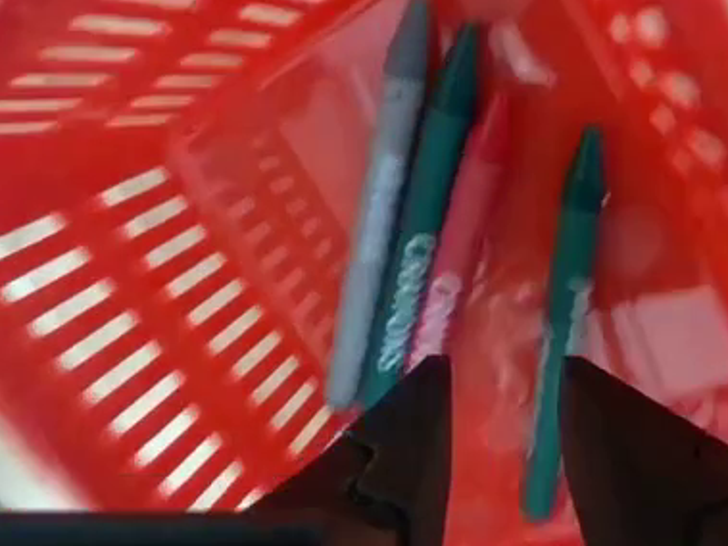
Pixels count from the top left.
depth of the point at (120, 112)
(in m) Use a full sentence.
The point at (120, 112) sits 0.114 m from the camera.
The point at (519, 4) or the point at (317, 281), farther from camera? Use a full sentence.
In this photo, of the point at (519, 4) and the point at (317, 281), the more distant one is the point at (317, 281).
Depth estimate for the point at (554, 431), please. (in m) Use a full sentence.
The point at (554, 431) appears at a camera distance of 0.121 m.
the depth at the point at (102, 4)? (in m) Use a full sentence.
The point at (102, 4) is at a depth of 0.084 m.
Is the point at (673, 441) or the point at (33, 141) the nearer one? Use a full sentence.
Checking the point at (673, 441) against the point at (33, 141), the one with less depth is the point at (673, 441).
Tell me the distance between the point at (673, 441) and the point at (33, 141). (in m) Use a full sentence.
As the crow flies, the point at (673, 441) to the point at (33, 141) is 0.104 m.
